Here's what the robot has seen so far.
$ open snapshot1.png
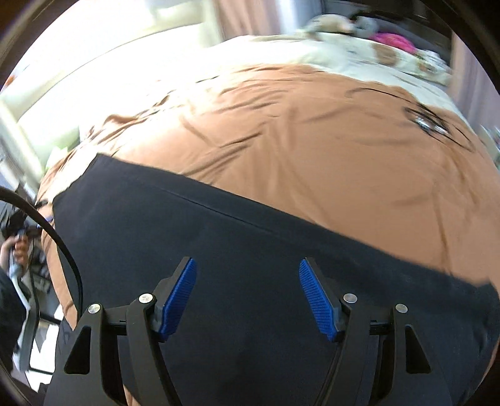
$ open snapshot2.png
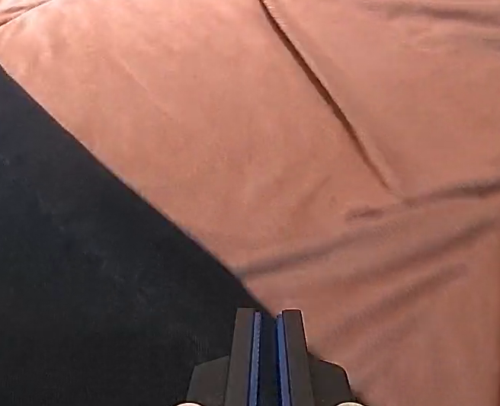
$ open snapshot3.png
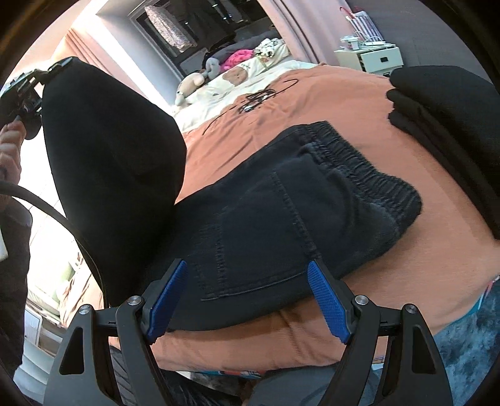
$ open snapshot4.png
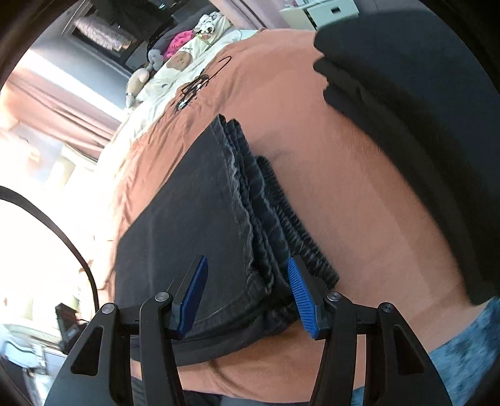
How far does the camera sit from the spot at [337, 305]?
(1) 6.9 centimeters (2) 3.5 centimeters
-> 1
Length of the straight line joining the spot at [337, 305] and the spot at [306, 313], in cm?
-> 1.5 centimeters
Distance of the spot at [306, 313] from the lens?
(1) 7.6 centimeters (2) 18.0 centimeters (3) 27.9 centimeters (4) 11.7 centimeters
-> 1
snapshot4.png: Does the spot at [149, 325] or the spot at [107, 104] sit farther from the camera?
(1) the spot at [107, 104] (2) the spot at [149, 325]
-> 1
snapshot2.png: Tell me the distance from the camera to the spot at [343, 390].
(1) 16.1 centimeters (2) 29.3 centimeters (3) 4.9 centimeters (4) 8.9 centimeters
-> 4
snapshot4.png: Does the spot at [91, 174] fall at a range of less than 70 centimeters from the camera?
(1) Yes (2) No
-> 2
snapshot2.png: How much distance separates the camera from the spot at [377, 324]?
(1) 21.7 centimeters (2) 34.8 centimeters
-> 1
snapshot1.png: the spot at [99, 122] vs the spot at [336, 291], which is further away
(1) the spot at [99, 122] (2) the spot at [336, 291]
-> 1
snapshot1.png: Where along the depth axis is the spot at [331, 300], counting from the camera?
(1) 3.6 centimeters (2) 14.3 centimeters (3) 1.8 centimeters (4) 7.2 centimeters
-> 4
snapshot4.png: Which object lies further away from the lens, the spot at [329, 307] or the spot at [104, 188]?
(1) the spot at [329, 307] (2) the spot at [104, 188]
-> 2
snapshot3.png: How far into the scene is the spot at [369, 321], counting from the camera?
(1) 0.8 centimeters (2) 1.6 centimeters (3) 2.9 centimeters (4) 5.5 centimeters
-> 4
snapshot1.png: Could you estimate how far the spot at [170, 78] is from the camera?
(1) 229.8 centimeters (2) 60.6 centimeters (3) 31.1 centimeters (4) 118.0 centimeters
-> 2
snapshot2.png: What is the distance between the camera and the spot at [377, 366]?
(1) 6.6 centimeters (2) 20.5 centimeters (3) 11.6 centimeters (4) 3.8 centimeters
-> 2
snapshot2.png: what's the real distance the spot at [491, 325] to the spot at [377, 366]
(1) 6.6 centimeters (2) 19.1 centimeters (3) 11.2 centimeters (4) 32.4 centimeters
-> 1
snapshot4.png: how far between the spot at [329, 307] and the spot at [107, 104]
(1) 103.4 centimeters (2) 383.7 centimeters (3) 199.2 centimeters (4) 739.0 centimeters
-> 3
